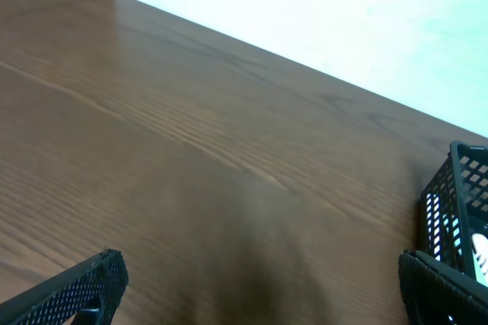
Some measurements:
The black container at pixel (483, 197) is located 0.391 meters from the end effector's fingertips.
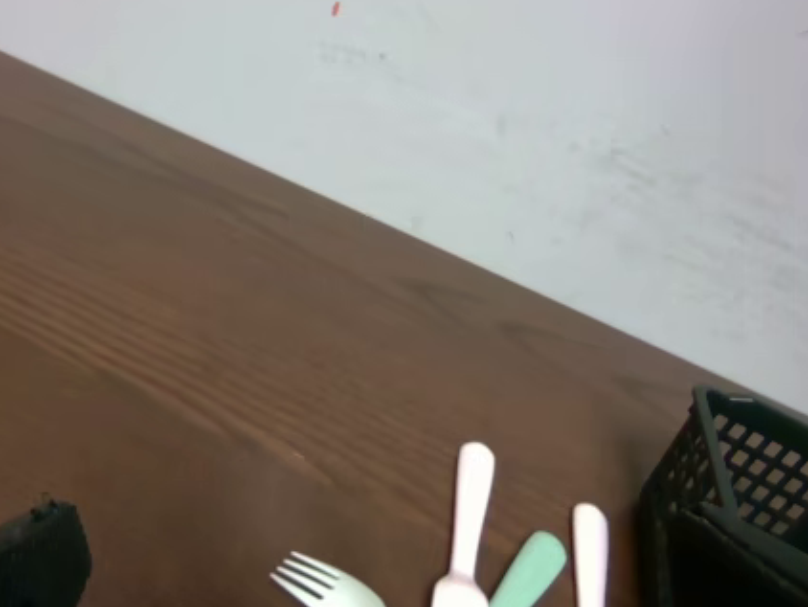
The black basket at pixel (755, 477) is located 0.378 meters from the end effector's fingertips.
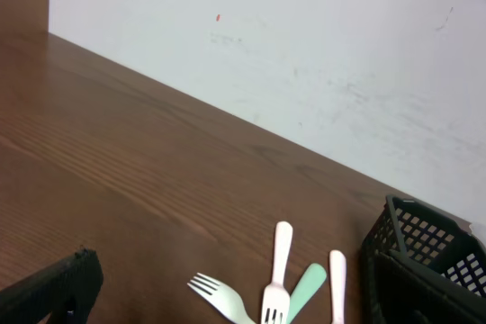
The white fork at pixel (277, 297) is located 0.235 meters from the end effector's fingertips.
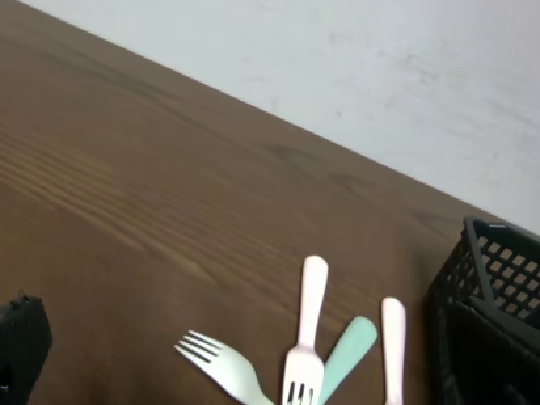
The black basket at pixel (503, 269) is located 0.368 meters from the end effector's fingertips.
